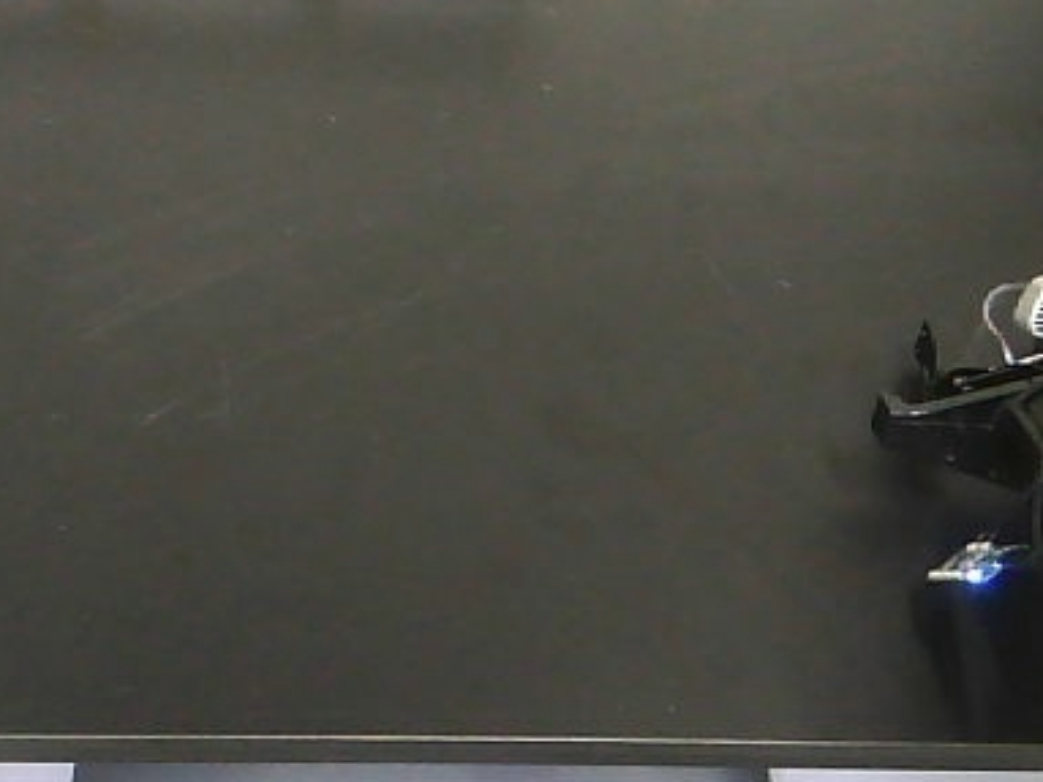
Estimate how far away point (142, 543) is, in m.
0.61
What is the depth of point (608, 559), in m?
0.62
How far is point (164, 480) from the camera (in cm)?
64.1
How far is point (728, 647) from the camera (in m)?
0.58
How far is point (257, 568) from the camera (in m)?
0.61
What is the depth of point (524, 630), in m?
0.59
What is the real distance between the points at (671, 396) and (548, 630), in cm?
14.9
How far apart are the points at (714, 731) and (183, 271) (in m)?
0.37
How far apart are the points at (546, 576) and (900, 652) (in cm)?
15.9
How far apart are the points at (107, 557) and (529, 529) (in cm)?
19.5
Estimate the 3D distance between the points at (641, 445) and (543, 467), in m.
0.05
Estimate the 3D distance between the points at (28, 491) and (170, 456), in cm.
6.8
